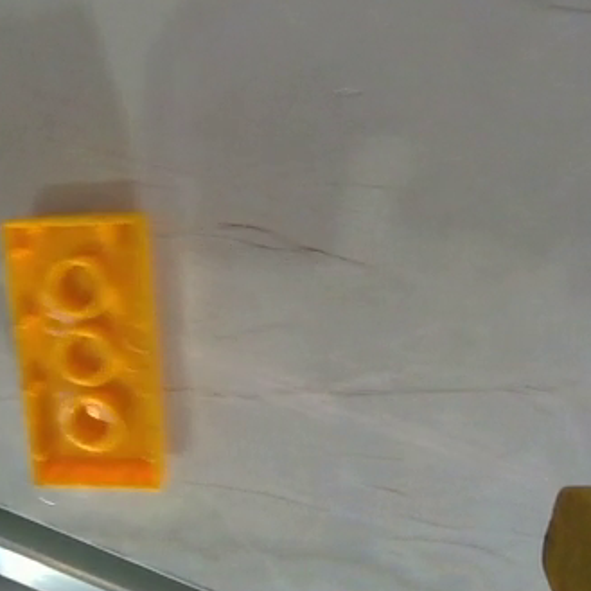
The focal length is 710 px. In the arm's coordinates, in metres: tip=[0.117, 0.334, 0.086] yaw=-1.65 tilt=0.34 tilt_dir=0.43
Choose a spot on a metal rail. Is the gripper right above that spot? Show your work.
Metal rail: pixel (96, 577)
Going straight down, the gripper lands at: (258, 363)
Error right in the picture ~ -0.041 m
Error up in the picture ~ -0.059 m
Picture right, in the arm's axes = (cos(yaw), sin(yaw)) = (cos(-1.65), sin(-1.65)) = (-0.079, -0.997)
Picture up, in the arm's axes = (-sin(yaw), cos(yaw)) = (0.997, -0.079)
Move = error right * picture right + error up * picture up = -0.041 * (-0.079, -0.997) + (-0.059) * (0.997, -0.079) = (-0.056, 0.046) m
Goal = tip + move = (0.117, 0.334) + (-0.056, 0.046) = (0.061, 0.380) m
Distance to move = sqrt((-0.056)**2 + 0.046**2) = 0.072 m
Lined up (within 0.02 m)? 0.072 >= 0.02, so no
